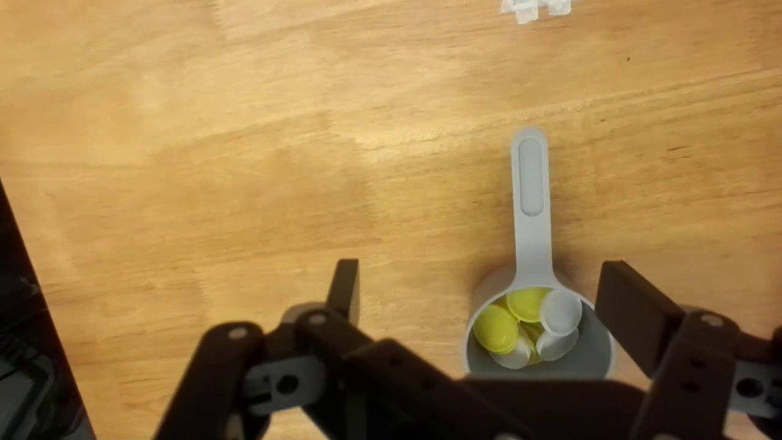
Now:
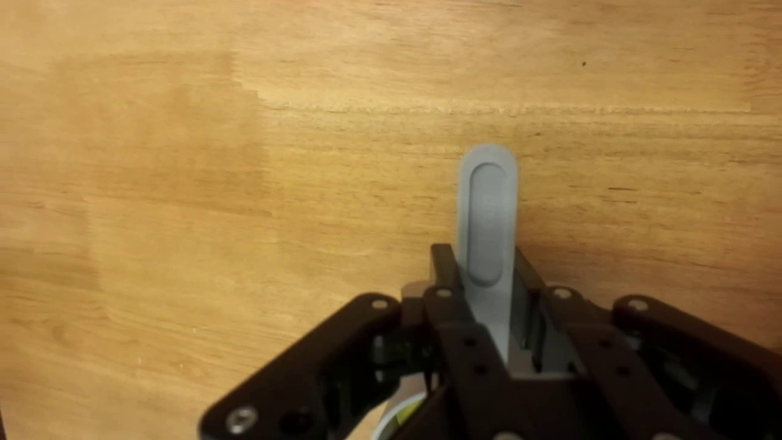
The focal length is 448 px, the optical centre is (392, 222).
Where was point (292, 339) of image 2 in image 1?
[417, 346]
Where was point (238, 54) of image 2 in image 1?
[332, 111]
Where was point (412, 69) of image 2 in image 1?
[488, 92]
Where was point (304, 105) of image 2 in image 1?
[399, 140]
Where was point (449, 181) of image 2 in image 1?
hidden
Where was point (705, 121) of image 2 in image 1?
[729, 83]
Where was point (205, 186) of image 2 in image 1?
[315, 229]
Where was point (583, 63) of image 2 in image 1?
[627, 59]
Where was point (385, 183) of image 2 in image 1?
[481, 188]
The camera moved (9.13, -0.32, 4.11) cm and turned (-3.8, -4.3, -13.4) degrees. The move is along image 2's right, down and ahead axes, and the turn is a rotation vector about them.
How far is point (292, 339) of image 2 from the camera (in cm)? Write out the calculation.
Match in image 1: (417, 346)
Lens distortion: small
With the camera's turn undone = (417, 346) rotated by (3.8, 4.3, 13.4) degrees = (424, 322)
Shift in x = 424 − 292 = 132 px
Pixels from centre = 424 − 392 = 32 px
Depth = (focal length × move right − pixels from centre × move ahead) ÷ shift = (448 × 9.13 − 32 × 4.11) ÷ 132 = (4090.24 − 131.52) ÷ 132 = 3958.72 ÷ 132 = 30.0 cm
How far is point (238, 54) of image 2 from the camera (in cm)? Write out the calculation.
Match in image 1: (332, 111)
Lens distortion: small
With the camera's turn undone = (332, 111) rotated by (3.8, 4.3, 13.4) degrees = (396, 73)
Shift in x = 396 − 238 = 158 px
Pixels from centre = 396 − 392 = 4 px
Depth = (focal length × move right − pixels from centre × move ahead) ÷ shift = (448 × 9.13 − 4 × 4.11) ÷ 158 = (4090.24 − 16.44) ÷ 158 = 4073.8 ÷ 158 = 25.8 cm
